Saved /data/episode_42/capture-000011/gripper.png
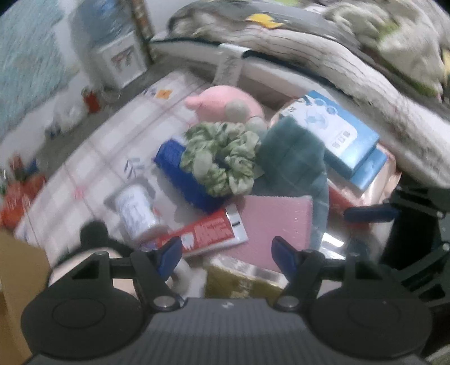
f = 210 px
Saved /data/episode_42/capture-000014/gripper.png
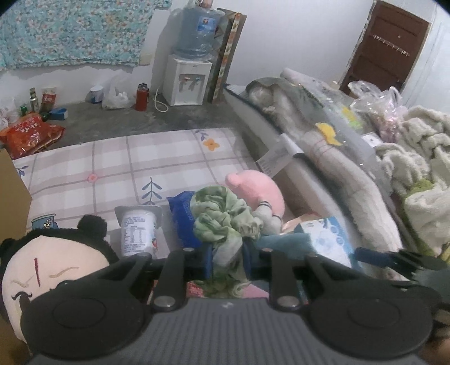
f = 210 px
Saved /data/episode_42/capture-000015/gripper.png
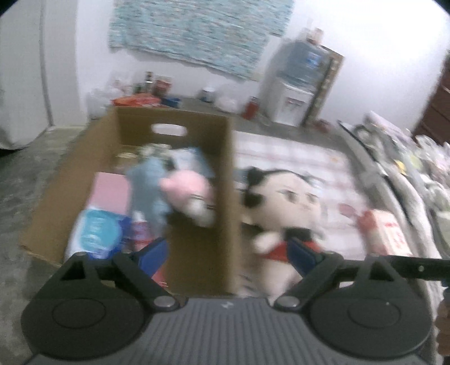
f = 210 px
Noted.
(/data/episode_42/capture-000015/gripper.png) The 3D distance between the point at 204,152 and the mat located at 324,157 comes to 40.9 centimeters.
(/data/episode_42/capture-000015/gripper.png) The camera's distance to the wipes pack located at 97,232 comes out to 28.3 centimeters.
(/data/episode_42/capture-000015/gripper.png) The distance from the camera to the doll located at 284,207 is 33.7 centimeters.
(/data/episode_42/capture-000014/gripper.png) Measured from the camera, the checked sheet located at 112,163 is 35.5 centimeters away.
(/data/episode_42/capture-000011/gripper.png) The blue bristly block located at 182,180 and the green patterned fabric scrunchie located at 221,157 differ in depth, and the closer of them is the green patterned fabric scrunchie.
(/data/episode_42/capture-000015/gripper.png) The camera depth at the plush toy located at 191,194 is 33.9 centimeters.
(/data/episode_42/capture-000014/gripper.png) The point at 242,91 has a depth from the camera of 52.7 centimeters.
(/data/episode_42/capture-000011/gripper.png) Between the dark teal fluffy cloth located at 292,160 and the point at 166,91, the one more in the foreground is the dark teal fluffy cloth located at 292,160.
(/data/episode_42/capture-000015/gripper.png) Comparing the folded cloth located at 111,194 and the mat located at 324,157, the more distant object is the mat.
